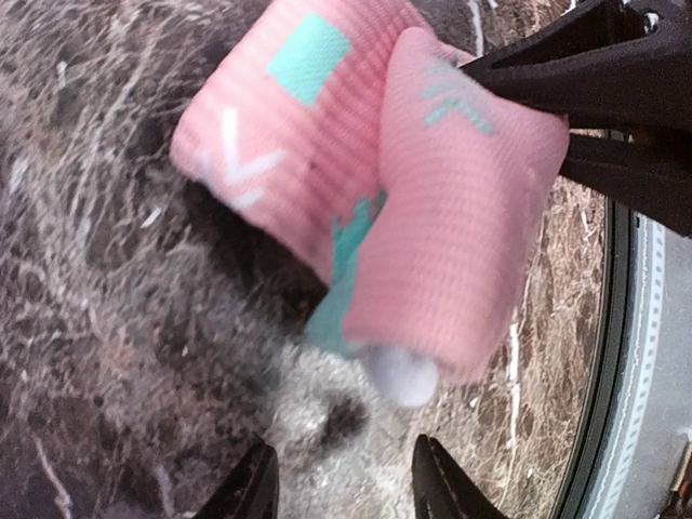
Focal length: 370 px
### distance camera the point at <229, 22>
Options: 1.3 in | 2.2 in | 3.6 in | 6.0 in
3.6 in

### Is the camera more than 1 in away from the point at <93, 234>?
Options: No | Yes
Yes

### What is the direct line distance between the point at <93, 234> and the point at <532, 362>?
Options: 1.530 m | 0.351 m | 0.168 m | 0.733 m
0.168 m

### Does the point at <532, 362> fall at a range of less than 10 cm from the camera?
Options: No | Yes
No

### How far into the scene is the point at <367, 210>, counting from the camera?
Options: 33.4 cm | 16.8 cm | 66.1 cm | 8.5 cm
8.5 cm

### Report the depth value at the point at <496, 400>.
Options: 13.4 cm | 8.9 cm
13.4 cm

